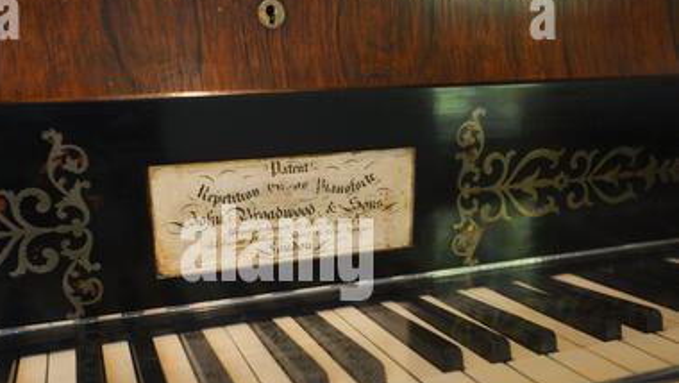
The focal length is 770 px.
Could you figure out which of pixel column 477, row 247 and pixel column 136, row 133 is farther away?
Pixel column 477, row 247.

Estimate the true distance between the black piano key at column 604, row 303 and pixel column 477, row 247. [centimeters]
7.7 cm.

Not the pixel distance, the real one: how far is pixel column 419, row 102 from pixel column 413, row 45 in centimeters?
3.1 cm.

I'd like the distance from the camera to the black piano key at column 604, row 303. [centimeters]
42.8 cm.

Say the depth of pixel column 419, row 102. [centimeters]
42.0 cm.

